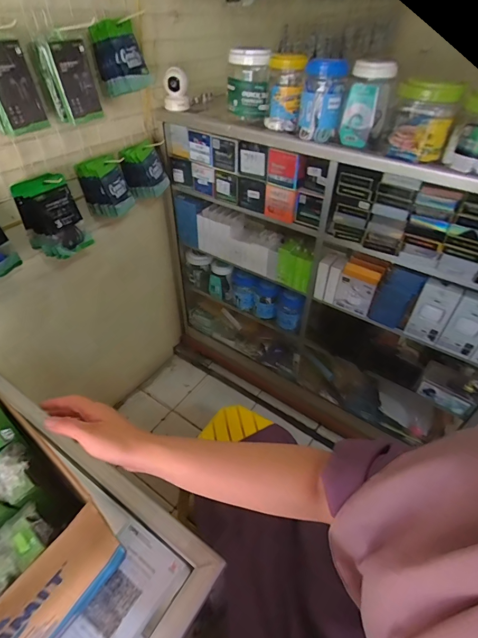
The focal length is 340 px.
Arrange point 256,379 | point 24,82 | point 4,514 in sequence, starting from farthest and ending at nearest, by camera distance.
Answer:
point 256,379 → point 24,82 → point 4,514

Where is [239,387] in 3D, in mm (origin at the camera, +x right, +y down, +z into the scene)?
(0, 357, 1779)

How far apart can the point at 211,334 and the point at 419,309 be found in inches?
40.17

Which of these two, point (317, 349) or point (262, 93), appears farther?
point (317, 349)

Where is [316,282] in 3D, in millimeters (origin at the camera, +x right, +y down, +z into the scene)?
(247, -116, 1097)

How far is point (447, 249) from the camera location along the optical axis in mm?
755

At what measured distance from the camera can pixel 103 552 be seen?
15.46 inches

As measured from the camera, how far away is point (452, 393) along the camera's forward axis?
1.001m

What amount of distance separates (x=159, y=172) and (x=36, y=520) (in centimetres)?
106.6

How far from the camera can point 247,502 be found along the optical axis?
395 millimetres

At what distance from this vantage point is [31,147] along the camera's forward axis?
0.909 m

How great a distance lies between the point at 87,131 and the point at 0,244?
0.425 meters

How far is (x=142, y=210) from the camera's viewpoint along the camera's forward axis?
4.477 ft

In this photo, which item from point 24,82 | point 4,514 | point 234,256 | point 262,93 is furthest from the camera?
point 234,256

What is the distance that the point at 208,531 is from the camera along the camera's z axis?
760 mm

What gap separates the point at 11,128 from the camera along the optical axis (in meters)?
0.747

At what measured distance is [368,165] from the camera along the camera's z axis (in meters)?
0.747

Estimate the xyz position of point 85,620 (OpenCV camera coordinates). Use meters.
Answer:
(-0.186, 0.365, 0.414)

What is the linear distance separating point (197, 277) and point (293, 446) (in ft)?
3.933

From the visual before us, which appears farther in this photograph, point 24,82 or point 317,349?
point 317,349

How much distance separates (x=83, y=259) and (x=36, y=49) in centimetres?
65.3

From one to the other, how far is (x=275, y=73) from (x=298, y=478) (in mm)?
958

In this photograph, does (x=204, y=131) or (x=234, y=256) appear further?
(x=234, y=256)
